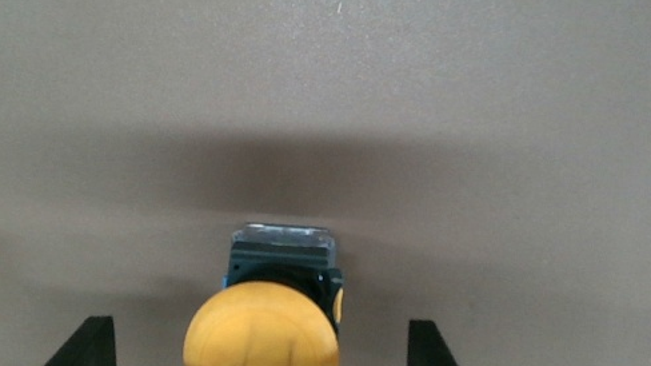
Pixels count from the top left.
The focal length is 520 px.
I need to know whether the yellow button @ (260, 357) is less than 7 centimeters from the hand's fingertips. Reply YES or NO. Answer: YES.
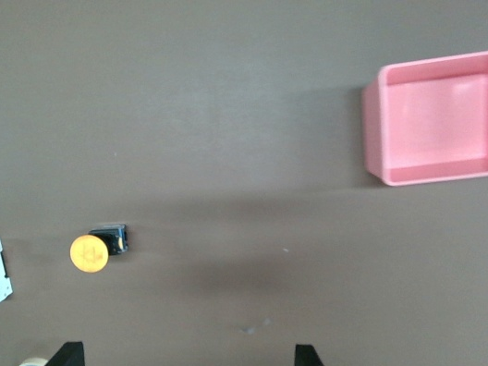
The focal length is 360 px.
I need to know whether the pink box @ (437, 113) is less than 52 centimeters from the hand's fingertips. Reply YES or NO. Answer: YES.
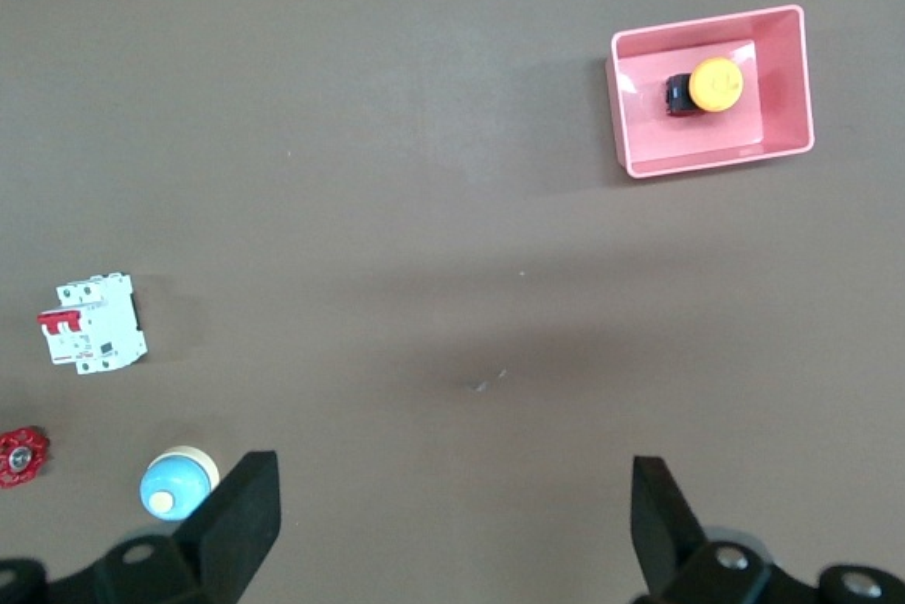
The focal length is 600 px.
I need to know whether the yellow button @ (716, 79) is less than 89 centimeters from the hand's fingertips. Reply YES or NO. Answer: YES.
